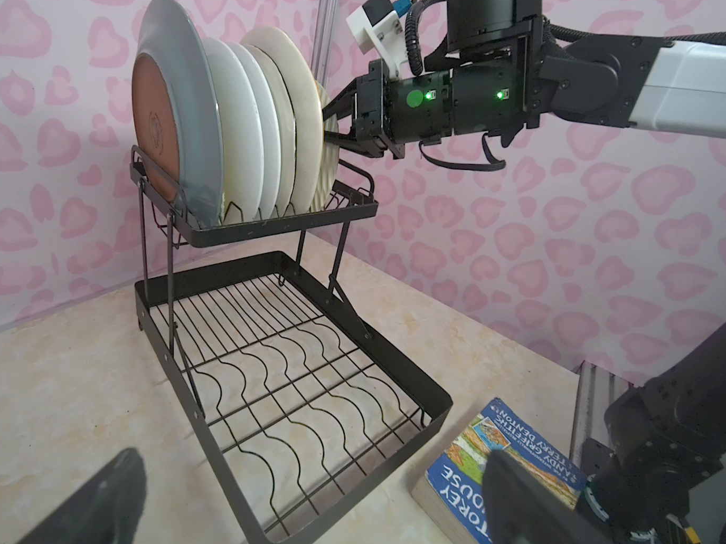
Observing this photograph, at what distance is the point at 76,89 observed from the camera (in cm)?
45.0

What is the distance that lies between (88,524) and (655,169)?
796 millimetres

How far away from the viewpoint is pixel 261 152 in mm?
321

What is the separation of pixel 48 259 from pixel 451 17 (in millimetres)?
626

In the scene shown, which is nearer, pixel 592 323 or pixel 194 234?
pixel 194 234

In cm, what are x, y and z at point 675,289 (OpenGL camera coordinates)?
(50.6, -2.6, -67.4)

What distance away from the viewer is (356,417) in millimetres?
477

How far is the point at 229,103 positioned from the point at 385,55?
0.161 meters

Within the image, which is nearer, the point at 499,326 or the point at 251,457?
the point at 251,457

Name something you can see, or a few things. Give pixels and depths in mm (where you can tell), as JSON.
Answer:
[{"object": "dish rack", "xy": [364, 479]}, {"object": "wide flat tray", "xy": [298, 383], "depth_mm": 495}, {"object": "teal-grey plate", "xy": [194, 114], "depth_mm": 276}, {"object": "raised slotted basket", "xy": [282, 225], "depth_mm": 374}]

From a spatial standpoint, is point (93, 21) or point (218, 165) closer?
point (218, 165)

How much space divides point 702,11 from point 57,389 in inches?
39.14

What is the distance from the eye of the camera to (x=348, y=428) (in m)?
0.460

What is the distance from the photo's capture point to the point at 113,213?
55.7cm

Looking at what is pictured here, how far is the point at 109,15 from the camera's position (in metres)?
0.453

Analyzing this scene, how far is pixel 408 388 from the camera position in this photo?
1.738ft

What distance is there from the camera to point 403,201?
0.860m

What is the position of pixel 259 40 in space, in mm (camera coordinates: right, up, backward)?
(-109, 226, -354)
